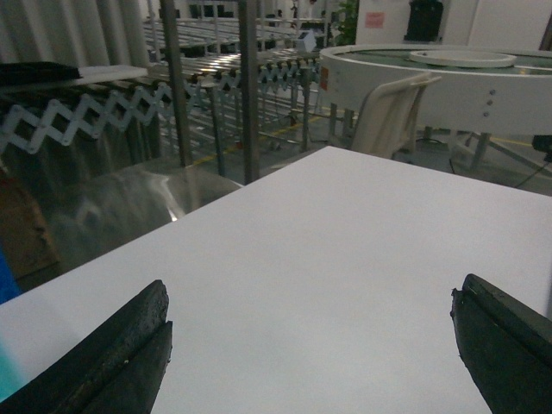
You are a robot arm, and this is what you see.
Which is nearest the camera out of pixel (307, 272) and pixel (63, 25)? pixel (307, 272)
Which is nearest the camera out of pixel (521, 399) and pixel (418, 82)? pixel (521, 399)
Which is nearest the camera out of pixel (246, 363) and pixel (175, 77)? pixel (246, 363)
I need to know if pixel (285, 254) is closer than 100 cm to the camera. yes
